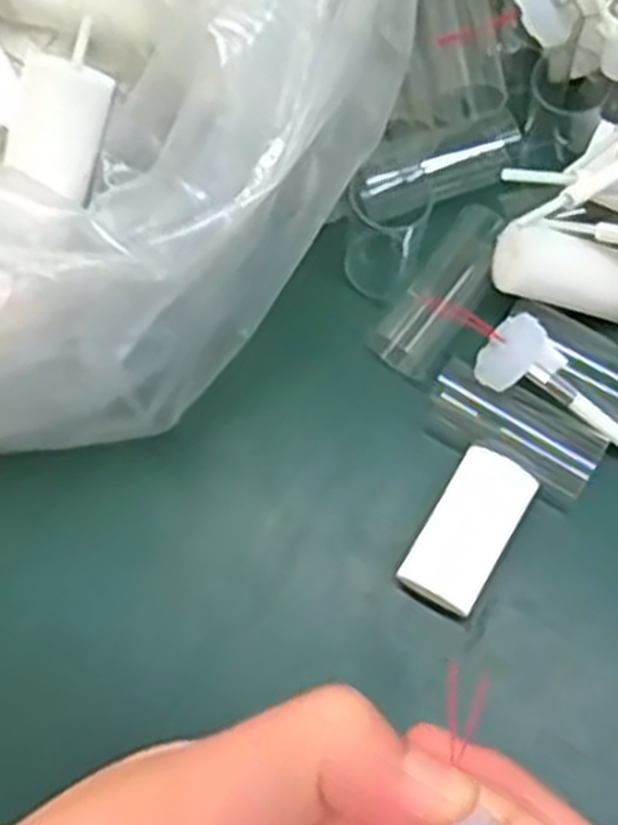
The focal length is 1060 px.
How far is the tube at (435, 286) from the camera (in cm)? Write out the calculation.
Opposite edges: (496, 212), (392, 368)
True size ≈ 5.2 cm
Size in pixels = √((496 - 392)² + (368 - 212)²) = 187 px
Distance = focal length × true size / size in pixels = 1060 × 5.2 / 187 = 29.5 cm
